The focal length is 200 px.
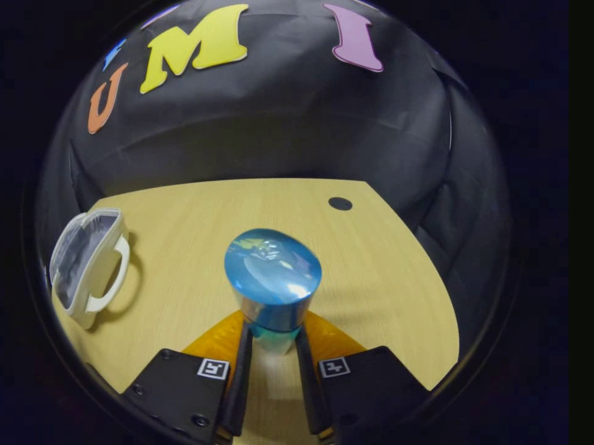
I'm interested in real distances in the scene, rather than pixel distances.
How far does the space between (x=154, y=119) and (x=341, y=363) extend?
2.263ft

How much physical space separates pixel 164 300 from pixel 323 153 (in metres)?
0.55

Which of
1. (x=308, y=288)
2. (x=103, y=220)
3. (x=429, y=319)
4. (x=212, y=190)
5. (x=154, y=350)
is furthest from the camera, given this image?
(x=212, y=190)

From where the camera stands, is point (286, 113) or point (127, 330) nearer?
point (127, 330)

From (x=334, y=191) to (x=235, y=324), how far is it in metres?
0.44

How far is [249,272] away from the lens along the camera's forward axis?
7.3 cm

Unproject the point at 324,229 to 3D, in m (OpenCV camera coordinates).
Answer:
(0.051, 0.013, 0.370)

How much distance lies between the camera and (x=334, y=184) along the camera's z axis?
1.765 feet

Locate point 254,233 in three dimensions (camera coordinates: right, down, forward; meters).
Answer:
(-0.018, 0.005, 0.088)

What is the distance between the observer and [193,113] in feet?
1.40

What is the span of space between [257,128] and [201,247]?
0.39 m

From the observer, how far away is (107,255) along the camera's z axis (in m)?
0.21

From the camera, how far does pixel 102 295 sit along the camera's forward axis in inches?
7.19

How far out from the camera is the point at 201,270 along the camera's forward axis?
0.864 ft

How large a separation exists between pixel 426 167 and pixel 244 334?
30.79 inches

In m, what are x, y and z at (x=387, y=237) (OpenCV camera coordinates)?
(0.175, 0.029, 0.367)

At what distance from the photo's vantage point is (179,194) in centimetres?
44.1

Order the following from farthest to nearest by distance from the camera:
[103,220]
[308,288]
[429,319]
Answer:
[103,220]
[429,319]
[308,288]

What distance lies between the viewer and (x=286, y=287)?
0.07m

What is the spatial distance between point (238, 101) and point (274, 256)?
52.6 cm

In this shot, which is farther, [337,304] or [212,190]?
[212,190]

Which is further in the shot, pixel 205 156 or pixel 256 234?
pixel 205 156

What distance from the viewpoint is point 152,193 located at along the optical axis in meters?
0.45
